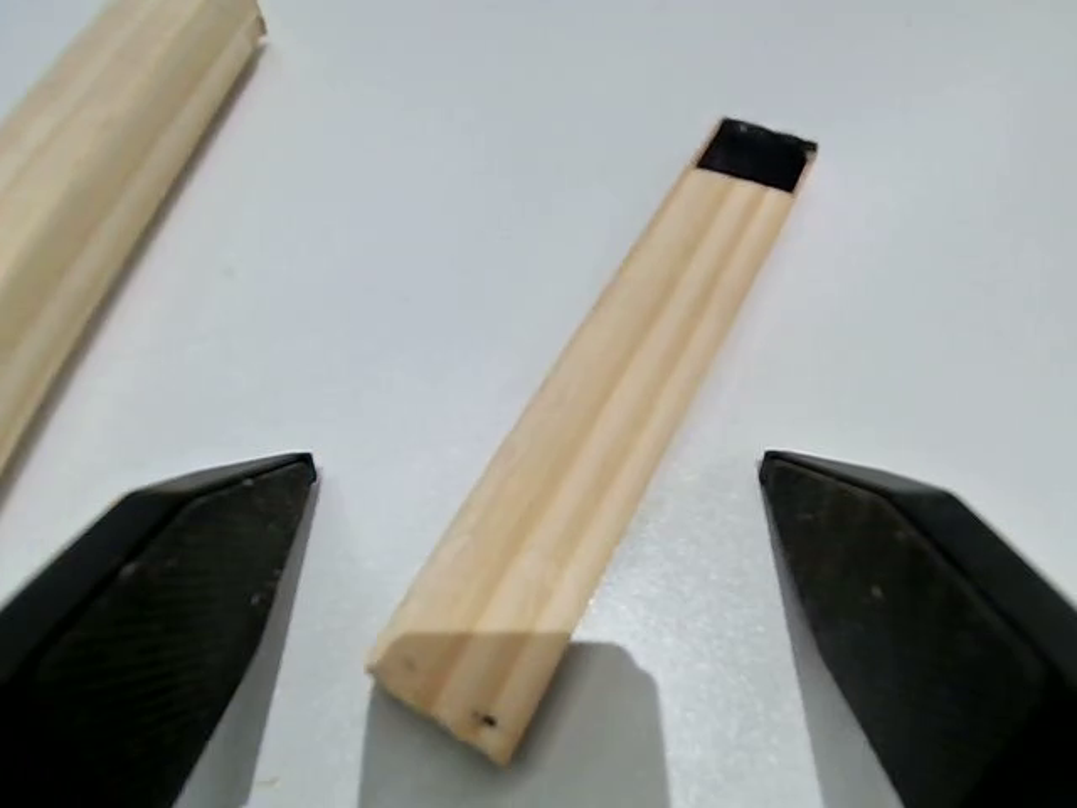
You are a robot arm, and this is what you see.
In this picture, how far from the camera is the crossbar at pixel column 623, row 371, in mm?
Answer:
around 102 millimetres
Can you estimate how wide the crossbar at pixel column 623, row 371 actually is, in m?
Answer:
around 0.027 metres
